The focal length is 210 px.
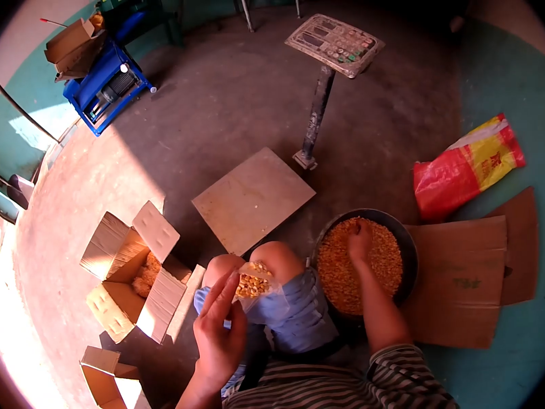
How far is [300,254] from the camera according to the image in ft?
2.877

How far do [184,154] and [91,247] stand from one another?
2.275 feet

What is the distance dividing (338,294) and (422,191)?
78.3cm

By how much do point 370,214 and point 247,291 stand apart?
0.420 metres

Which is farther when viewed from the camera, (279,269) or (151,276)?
(151,276)

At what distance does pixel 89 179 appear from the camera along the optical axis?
1.036m

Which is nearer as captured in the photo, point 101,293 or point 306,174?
point 101,293

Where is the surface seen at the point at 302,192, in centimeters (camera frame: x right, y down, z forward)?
(12.1, -5.0, 85.7)

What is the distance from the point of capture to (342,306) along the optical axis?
1.697 feet

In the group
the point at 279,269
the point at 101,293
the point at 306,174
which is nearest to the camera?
the point at 279,269

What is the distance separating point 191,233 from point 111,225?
0.351 m

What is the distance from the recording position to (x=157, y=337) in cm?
51.5

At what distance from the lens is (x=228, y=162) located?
107.1 centimetres

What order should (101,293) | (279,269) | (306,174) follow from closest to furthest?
(279,269)
(101,293)
(306,174)

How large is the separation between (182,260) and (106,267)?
0.347 meters

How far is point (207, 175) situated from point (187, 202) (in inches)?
6.91

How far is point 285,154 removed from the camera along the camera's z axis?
1.070 meters

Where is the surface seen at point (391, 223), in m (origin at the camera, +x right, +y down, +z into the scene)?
(0.362, 0.062, 0.569)

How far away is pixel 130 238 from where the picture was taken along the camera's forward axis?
69.4 cm

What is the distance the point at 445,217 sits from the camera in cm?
79.2

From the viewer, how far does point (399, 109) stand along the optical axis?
4.107 ft

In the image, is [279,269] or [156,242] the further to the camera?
[156,242]

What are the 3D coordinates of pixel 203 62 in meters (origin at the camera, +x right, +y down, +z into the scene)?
(-0.589, -1.176, 1.388)
